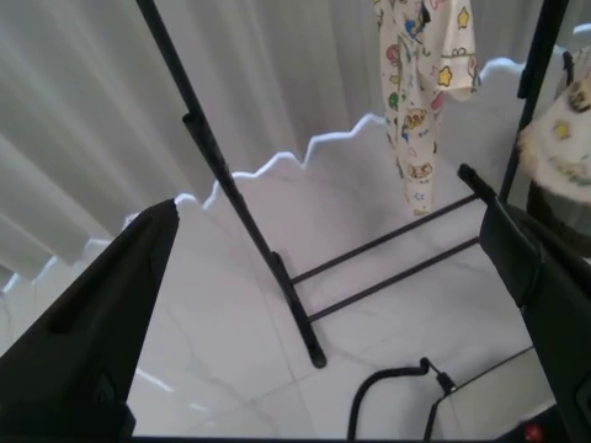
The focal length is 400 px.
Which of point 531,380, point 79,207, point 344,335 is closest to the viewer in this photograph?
point 531,380

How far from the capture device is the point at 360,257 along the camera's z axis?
49.97 inches

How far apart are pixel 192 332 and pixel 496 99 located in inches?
55.82

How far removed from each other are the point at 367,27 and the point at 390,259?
76.7 centimetres

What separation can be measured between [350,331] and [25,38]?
3.760 ft

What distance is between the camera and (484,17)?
144.7 cm

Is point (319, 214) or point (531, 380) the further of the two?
point (319, 214)

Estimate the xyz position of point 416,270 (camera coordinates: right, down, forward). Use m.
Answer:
(0.369, 0.148, 1.200)

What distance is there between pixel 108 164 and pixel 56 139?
0.576 feet

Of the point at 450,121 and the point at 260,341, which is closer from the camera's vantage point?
the point at 260,341

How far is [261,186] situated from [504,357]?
98.4 centimetres

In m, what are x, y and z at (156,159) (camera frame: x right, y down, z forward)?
(-0.488, -0.219, 1.409)

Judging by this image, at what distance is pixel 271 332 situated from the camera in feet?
3.917

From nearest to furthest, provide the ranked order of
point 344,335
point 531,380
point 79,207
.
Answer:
point 531,380 < point 344,335 < point 79,207

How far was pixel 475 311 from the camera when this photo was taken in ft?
3.589

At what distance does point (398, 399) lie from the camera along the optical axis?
1.012 metres

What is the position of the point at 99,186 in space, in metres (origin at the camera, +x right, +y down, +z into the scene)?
(-0.682, -0.122, 1.381)

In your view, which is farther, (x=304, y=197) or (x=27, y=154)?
(x=304, y=197)

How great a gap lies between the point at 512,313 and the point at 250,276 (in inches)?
30.87

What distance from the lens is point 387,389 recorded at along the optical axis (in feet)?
3.391

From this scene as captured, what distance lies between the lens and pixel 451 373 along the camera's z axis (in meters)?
1.015

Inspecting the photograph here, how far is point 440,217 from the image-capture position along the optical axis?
1294 mm

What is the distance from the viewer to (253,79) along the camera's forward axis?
1.317 meters
